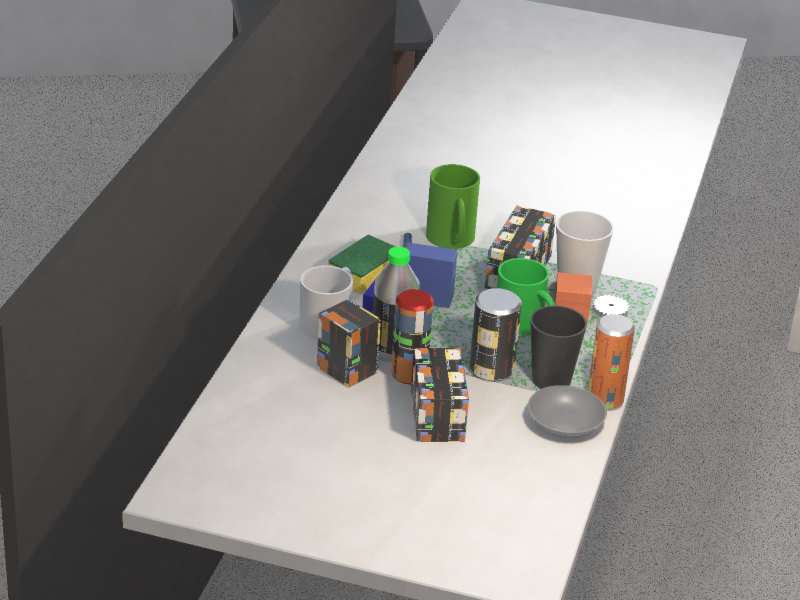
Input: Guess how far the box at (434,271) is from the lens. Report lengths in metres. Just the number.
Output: 2.9
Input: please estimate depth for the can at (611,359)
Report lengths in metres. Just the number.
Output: 2.7
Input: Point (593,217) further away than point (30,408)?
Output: Yes
